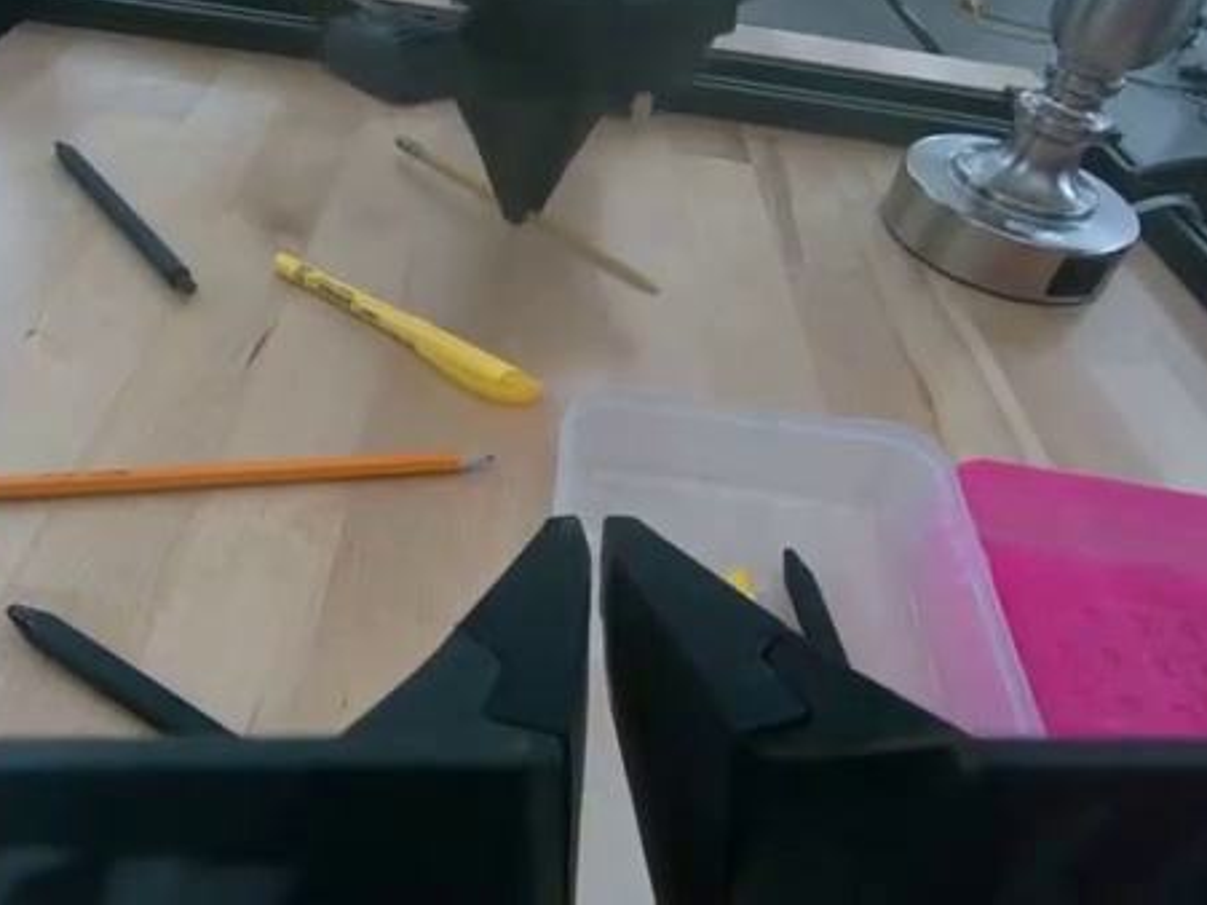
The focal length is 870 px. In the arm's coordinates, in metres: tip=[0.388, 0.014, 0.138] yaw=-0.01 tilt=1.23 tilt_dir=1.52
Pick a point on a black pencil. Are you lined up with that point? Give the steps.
Black pencil: at (78, 167)
Where the gripper would land, going straight down: below the image
Offset right in the image ≈ -0.216 m
Offset up in the image ≈ 0.329 m
Image right, in the arm's axes = (cos(yaw), sin(yaw)) = (cos(-0.01), sin(-0.01)) = (1.000, -0.010)
Image up, in the arm's axes = (-sin(yaw), cos(yaw)) = (0.010, 1.000)
Move = offset right · image right + offset up · image up = -0.216 · (1.000, -0.010) + 0.329 · (0.010, 1.000) = (-0.213, 0.331) m
New position = tip + move = (0.388, 0.014) + (-0.213, 0.331) = (0.175, 0.345) m
Distance to move = √((-0.213)² + 0.331²) = 0.394 m
Lined up (within 0.02 m)? 0.394 ≥ 0.02, so no
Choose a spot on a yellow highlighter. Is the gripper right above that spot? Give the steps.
Yellow highlighter: at (477, 370)
Where the gripper would land, going straight down: below the image
Offset right in the image ≈ -0.015 m
Offset up in the image ≈ 0.206 m
Image right, in the arm's axes = (cos(yaw), sin(yaw)) = (cos(-0.01), sin(-0.01)) = (1.000, -0.010)
Image up, in the arm's axes = (-sin(yaw), cos(yaw)) = (0.010, 1.000)
Move = offset right · image right + offset up · image up = -0.015 · (1.000, -0.010) + 0.206 · (0.010, 1.000) = (-0.013, 0.206) m
New position = tip + move = (0.388, 0.014) + (-0.013, 0.206) = (0.375, 0.220) m
Distance to move = √((-0.013)² + 0.206²) = 0.206 m
Lined up (within 0.02 m)? 0.206 ≥ 0.02, so no
